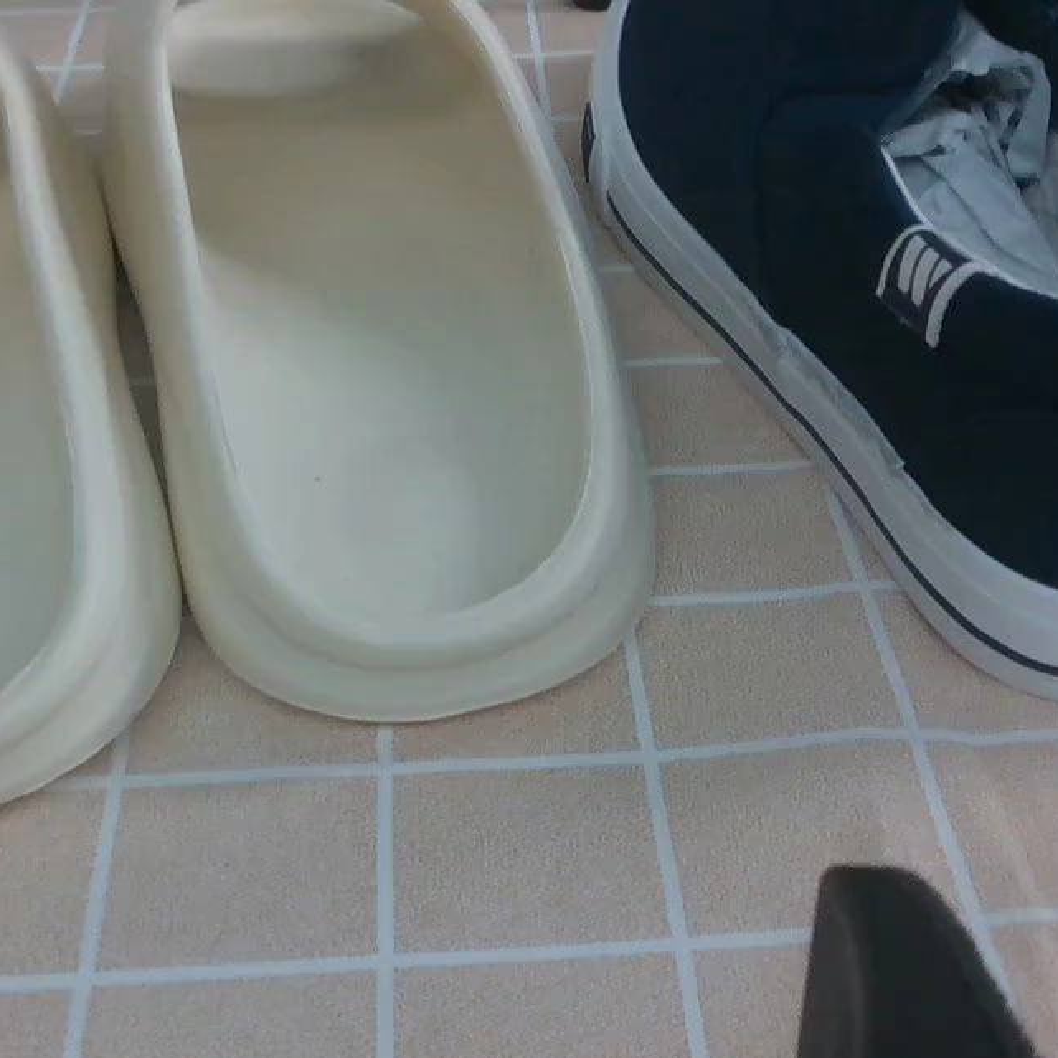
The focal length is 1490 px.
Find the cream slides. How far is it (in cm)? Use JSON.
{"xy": [382, 330], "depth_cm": 38.9}
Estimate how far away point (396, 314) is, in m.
0.39
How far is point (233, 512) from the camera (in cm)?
31.4
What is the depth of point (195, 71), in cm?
43.2
